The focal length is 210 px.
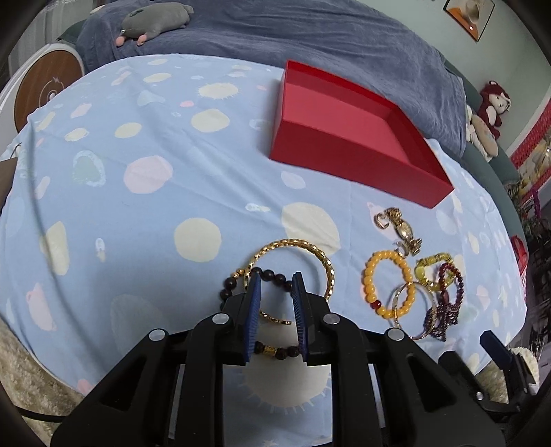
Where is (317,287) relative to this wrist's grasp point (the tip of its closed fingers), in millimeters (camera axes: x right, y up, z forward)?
(30, -11, 14)

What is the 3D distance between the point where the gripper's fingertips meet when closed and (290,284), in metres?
0.01

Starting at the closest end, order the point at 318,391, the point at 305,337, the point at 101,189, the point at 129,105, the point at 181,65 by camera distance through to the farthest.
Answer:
the point at 305,337, the point at 318,391, the point at 101,189, the point at 129,105, the point at 181,65

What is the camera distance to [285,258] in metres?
0.15

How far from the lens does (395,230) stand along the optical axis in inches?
7.91

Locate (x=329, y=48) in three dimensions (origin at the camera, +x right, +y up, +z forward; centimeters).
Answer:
(29.0, 94.4, 82.8)

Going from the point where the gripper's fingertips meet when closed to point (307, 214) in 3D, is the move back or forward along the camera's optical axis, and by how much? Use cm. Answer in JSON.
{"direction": "forward", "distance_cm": 4.7}

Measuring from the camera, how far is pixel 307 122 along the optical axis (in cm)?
26.3

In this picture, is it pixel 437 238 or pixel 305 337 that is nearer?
pixel 305 337

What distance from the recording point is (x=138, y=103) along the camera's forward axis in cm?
20.9

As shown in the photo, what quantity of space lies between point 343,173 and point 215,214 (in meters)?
0.14

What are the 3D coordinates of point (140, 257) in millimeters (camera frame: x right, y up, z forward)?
(-91, -23, 121)

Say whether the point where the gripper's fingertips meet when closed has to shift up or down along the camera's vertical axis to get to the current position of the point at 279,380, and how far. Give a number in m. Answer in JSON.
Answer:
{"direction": "down", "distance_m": 0.062}

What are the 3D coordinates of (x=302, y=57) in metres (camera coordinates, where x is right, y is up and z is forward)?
(0.111, 0.699, 0.686)

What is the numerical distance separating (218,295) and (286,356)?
0.190ft

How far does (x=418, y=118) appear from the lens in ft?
2.63

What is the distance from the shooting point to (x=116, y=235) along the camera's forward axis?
12.2 cm

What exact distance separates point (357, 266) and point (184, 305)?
0.13m

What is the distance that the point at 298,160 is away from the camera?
0.654 ft

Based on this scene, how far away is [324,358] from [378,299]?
0.11 m

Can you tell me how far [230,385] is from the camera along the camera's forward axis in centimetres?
9.6

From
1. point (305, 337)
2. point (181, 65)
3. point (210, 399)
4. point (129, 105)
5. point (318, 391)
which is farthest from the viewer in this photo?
point (181, 65)

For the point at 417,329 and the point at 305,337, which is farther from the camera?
the point at 417,329

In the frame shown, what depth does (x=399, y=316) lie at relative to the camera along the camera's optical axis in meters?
0.15

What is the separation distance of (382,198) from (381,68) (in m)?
1.19

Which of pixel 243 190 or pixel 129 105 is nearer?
pixel 243 190

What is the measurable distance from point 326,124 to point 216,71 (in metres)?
0.23
